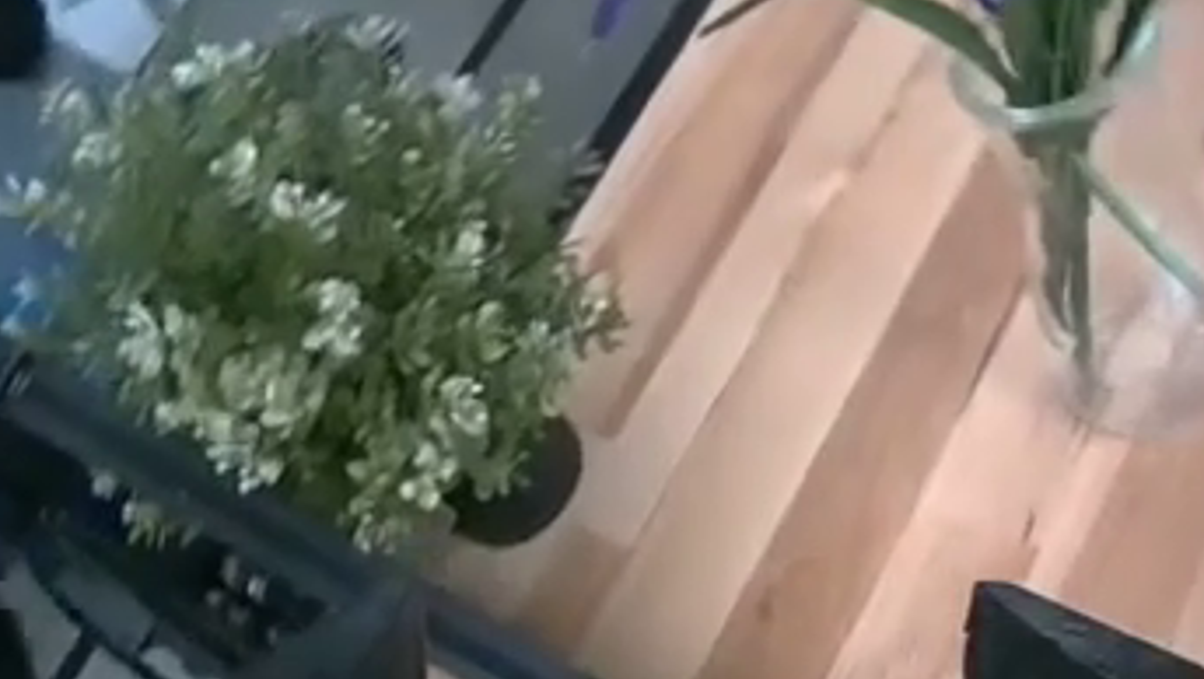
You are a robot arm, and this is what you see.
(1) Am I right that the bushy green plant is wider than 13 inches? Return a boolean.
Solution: False
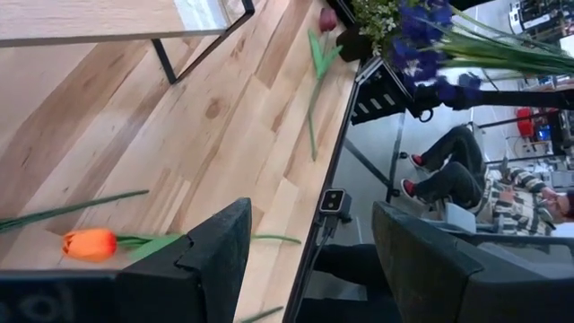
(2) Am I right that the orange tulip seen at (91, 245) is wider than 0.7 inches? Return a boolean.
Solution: True
